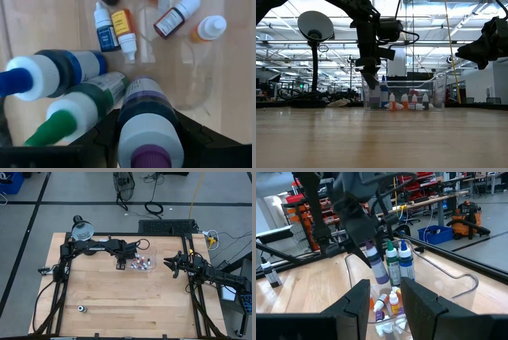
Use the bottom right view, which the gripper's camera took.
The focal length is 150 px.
[INFO] the tray at 433,275 left or right of hand: right
[INFO] approach-axis distance from the gripper tips to the tray at 433,275 (inches): 9.9
